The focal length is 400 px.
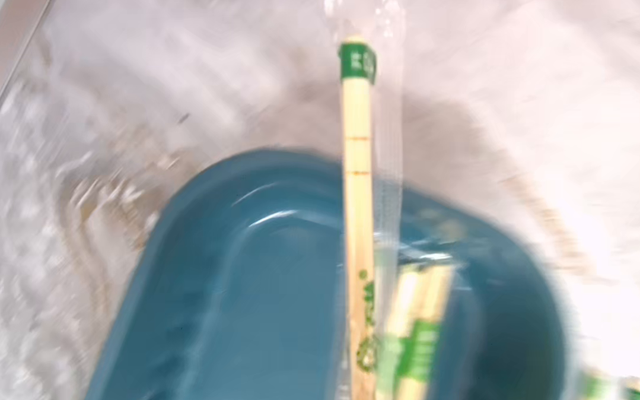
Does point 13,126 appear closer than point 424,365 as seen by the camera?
No

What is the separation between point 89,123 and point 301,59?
112 millimetres

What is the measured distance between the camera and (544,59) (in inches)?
8.44

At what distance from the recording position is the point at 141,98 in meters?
0.22

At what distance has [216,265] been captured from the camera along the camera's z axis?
0.21 m

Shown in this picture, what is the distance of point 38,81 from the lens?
222mm

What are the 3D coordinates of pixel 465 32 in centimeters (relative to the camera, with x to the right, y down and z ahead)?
(8.2, -8.8, 21.7)

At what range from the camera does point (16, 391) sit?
20.7 centimetres

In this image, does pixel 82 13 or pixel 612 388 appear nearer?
pixel 612 388

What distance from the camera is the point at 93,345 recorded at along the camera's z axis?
208 mm

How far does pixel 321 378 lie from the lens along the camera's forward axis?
202 mm

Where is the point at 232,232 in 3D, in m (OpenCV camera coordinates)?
(-0.043, 0.016, 0.210)

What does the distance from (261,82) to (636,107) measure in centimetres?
21.2

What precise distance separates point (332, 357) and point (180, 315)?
0.08 meters

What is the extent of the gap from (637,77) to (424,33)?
0.13 metres

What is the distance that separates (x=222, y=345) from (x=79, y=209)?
96mm

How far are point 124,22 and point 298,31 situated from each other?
90mm

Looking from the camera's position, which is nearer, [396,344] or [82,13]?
[396,344]

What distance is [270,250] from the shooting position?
0.21 metres

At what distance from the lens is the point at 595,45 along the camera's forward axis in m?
0.21

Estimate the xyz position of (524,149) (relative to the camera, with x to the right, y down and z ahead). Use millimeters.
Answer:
(114, -26, 210)
